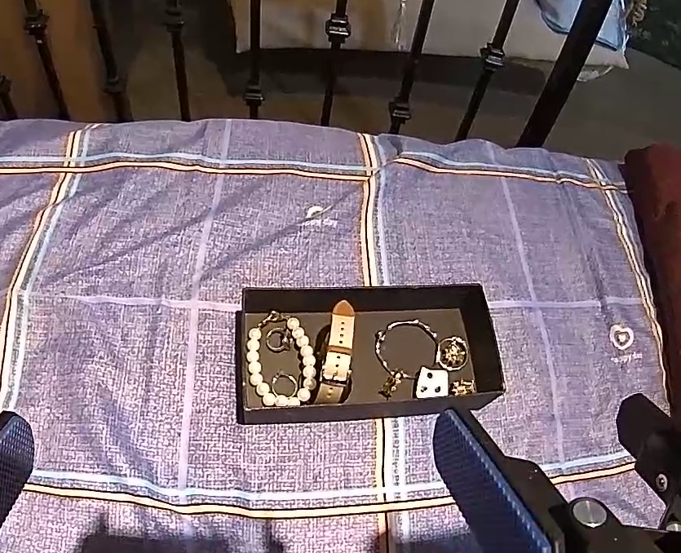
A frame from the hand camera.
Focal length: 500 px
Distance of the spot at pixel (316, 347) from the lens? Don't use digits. Forty centimetres
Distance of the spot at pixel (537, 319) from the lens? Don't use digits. Forty-five centimetres
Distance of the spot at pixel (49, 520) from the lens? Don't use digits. Twenty-eight centimetres
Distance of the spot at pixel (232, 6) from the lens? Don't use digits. One hundred centimetres
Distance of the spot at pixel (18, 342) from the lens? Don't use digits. Thirty-four centimetres
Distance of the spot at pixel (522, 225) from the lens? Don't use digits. Fifty centimetres
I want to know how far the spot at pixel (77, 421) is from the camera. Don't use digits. Thirty-two centimetres
